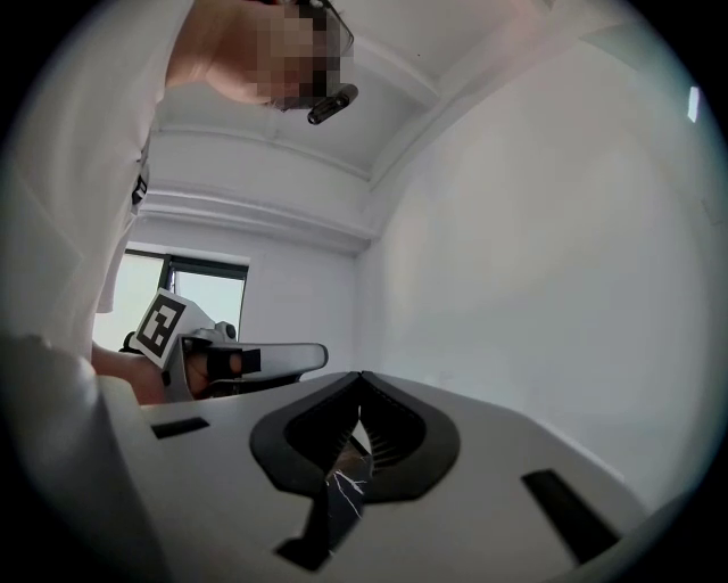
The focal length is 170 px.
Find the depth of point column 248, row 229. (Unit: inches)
50.0 in.
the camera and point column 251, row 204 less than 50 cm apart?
no
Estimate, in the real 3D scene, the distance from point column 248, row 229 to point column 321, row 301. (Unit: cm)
About 92.0 cm.
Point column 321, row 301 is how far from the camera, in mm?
Somewhere near 1603 mm.
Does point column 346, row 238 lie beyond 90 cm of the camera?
yes
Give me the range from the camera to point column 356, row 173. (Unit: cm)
I'd say 198.9 cm.
